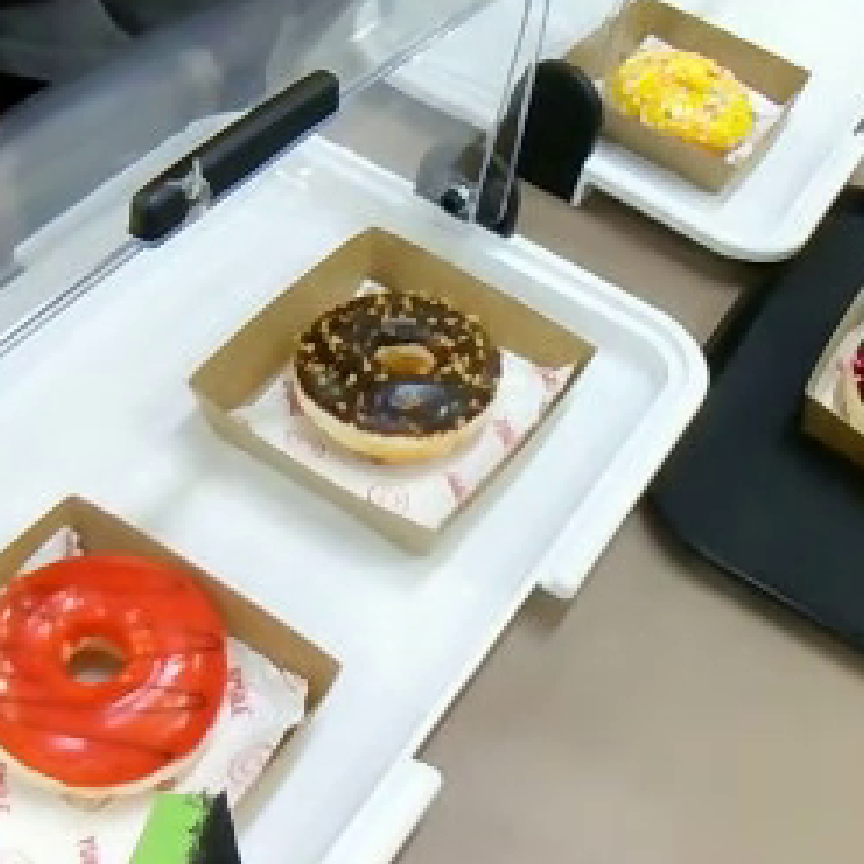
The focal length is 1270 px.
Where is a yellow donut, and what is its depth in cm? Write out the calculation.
Location: (680, 96)
Opposite edges: (617, 74), (753, 119)
Span in pixels = √((753 − 617)² + (119 − 74)²) = 143 px
True span ≈ 9.0 cm
Depth = focal length × true span ÷ span in pixels = 1270 × 9.0 ÷ 143 = 79.9 cm
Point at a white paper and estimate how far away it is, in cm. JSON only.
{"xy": [50, 848], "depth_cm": 41.2}
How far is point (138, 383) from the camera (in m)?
0.562
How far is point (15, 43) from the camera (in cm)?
71.5
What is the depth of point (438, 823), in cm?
45.9
